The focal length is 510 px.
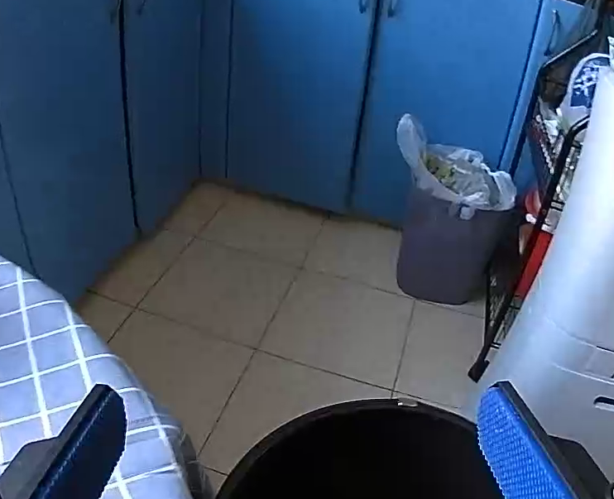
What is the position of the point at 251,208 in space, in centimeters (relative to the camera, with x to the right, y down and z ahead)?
(-16.3, -11.9, 148.5)

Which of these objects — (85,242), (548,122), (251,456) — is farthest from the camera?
(85,242)

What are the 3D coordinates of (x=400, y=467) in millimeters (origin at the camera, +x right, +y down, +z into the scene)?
(72, 166, 361)

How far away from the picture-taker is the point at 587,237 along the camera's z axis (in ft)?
1.918

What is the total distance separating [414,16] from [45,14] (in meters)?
0.802

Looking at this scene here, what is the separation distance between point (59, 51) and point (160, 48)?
1.138 ft

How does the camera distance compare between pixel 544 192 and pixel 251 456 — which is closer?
pixel 251 456

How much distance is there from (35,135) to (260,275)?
645 mm

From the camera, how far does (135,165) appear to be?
116.1 centimetres

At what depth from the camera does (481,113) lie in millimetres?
1184

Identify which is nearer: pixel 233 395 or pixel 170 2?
pixel 233 395

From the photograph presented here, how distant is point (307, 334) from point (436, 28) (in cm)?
77.2

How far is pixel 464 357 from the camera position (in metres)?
1.097

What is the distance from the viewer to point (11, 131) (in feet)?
2.418

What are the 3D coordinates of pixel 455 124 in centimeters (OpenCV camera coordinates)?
(37.2, -31.5, 122.1)

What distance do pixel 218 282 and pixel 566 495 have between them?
3.878 ft

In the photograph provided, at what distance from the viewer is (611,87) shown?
51.6 cm

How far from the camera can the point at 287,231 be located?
1.421 metres

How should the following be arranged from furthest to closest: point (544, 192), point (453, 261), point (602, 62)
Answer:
1. point (453, 261)
2. point (544, 192)
3. point (602, 62)

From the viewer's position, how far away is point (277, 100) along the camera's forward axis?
1321 mm

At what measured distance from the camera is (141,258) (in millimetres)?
1255

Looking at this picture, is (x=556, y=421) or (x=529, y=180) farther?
(x=529, y=180)

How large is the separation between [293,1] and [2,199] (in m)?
0.815
